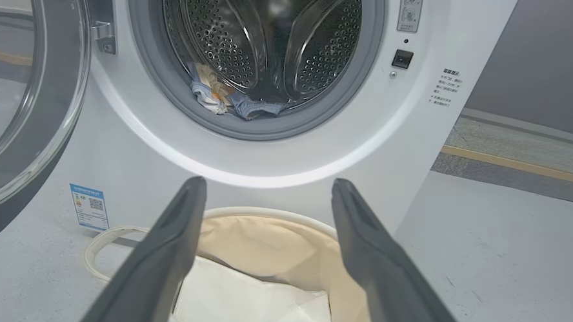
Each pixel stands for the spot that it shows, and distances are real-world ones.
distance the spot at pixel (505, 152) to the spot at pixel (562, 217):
296 millimeters
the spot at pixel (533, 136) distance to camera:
1312 millimeters
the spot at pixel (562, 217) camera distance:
1135 millimeters
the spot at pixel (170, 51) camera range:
475 millimeters
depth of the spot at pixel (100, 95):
467 millimeters
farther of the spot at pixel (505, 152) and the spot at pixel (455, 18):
the spot at pixel (505, 152)
